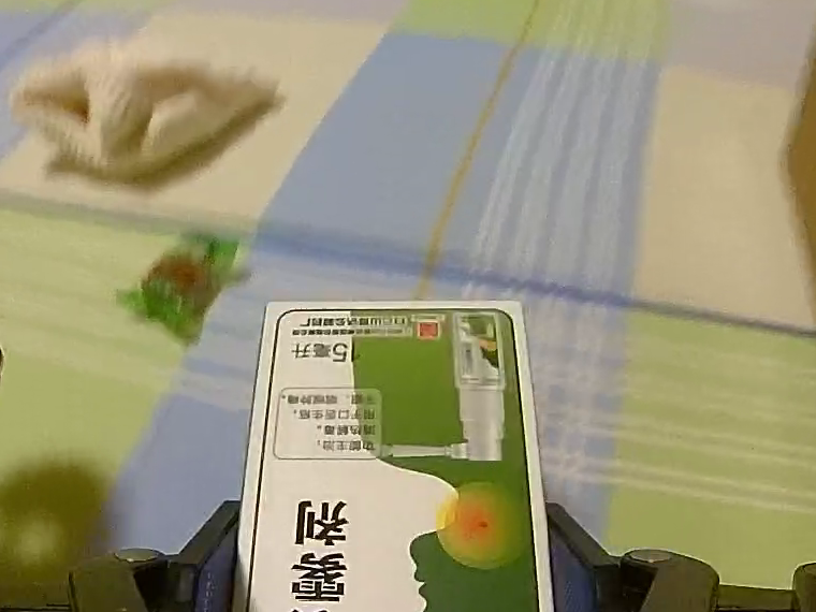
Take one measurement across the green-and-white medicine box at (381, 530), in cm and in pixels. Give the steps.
Physical size: about 4.9 cm
Edge pixels: (239, 529), (546, 532)
Size in pixels = sqrt((546 - 239)^2 + (532 - 529)^2) = 307 px
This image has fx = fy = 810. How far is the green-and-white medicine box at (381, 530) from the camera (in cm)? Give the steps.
Depth = focal length * physical size / size in pixels = 810 * 4.9 / 307 = 12.9 cm
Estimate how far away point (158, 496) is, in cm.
23.0
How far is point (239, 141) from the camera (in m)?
0.347
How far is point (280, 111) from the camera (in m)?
0.362
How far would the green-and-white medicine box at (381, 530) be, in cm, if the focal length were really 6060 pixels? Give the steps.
Depth = focal length * physical size / size in pixels = 6060 * 4.9 / 307 = 96.7 cm
